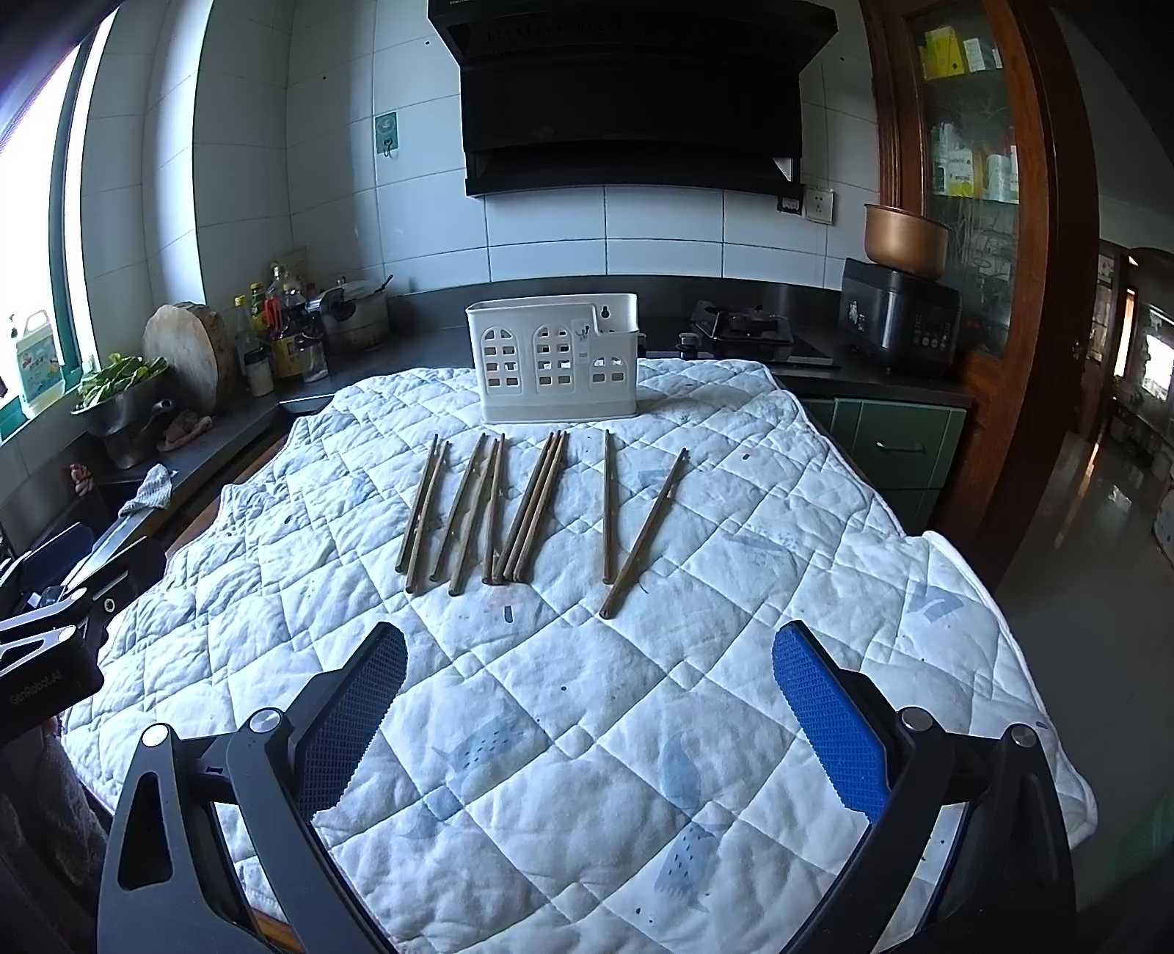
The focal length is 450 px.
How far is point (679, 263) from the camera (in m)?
1.118
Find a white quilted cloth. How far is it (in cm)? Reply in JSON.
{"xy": [588, 698], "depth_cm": 22.9}
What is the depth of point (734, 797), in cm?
17.3
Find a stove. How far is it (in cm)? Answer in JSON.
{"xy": [742, 327], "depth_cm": 92.6}
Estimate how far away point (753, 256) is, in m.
1.088
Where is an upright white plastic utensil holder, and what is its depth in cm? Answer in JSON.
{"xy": [558, 360], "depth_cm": 49.4}
